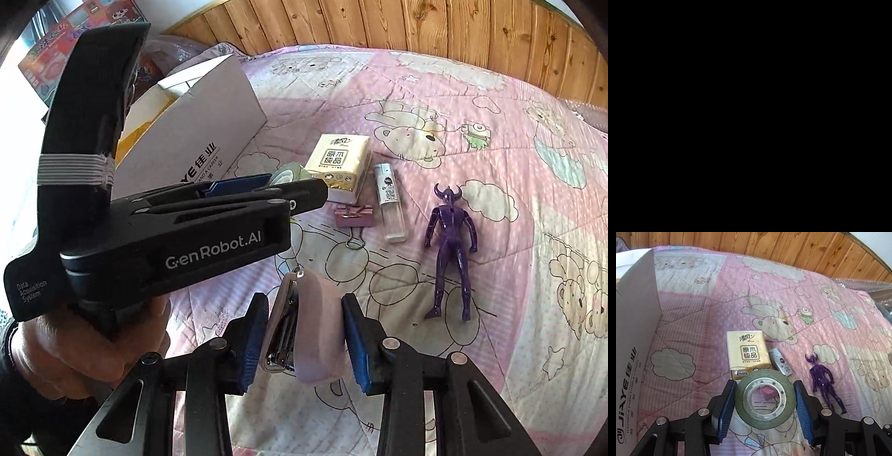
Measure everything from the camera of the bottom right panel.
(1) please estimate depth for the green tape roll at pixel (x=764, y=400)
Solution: 18.3 centimeters.
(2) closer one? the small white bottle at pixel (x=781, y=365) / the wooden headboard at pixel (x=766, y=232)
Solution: The small white bottle.
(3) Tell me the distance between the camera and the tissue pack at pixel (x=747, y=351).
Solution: 19.0 centimeters.
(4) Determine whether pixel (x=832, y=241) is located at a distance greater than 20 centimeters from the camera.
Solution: Yes.
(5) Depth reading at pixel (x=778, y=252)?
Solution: 44.3 centimeters.
